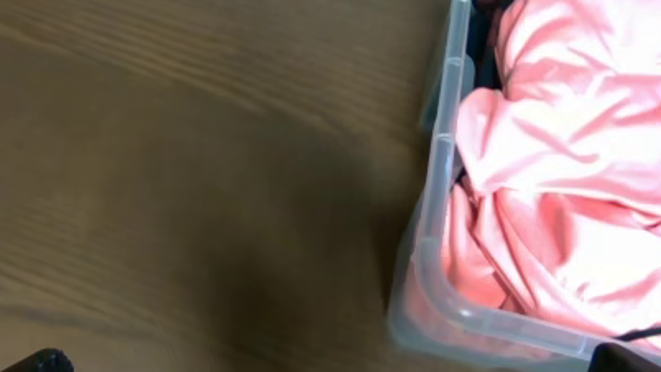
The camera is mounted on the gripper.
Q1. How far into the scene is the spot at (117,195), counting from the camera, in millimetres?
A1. Roughly 361 mm from the viewpoint.

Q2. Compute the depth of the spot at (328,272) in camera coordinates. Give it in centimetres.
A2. 36.1 cm, roughly.

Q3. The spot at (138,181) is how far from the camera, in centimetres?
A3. Roughly 36.8 cm.

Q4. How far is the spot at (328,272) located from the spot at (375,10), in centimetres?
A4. Around 25.2 cm, point to point.

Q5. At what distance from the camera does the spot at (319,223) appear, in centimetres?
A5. Approximately 37.7 cm.

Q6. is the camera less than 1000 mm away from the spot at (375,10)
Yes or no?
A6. yes

